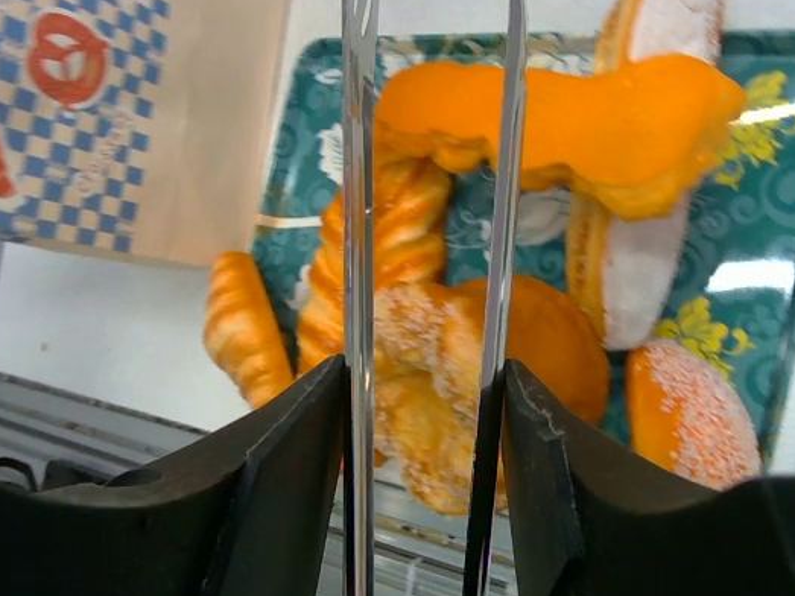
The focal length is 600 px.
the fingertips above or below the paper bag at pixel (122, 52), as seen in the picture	Below
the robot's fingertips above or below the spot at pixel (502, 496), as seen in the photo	Above
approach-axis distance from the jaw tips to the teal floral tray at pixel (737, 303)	121 mm
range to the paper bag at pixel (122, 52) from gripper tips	358 mm
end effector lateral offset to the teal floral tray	Right 159 mm
